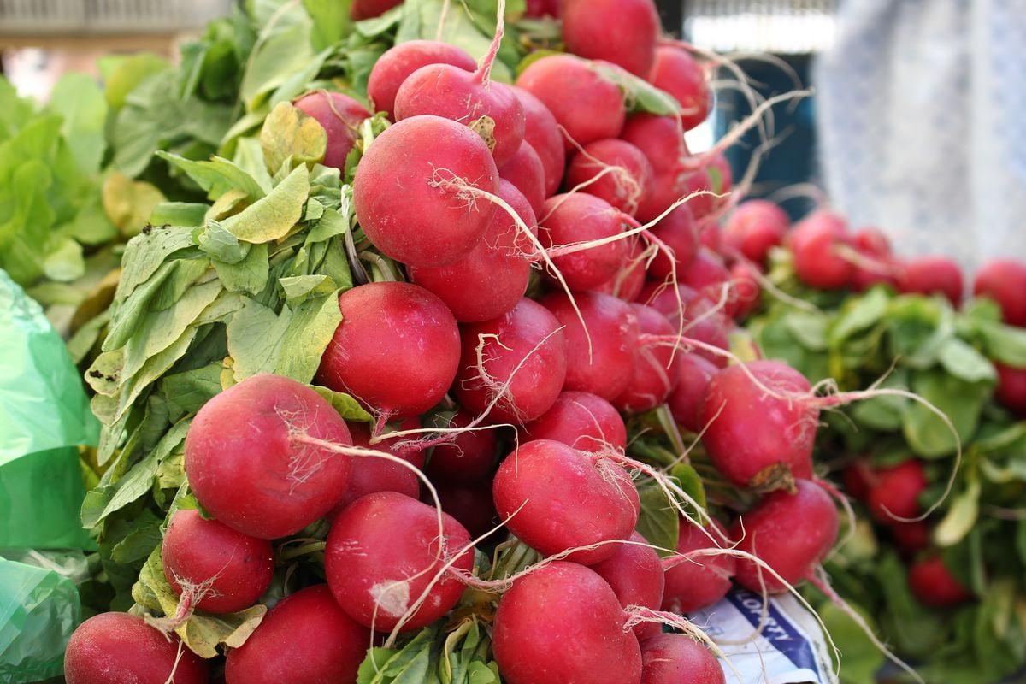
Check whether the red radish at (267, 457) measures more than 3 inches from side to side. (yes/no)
No.
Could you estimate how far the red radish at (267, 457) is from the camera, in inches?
13.2 inches.
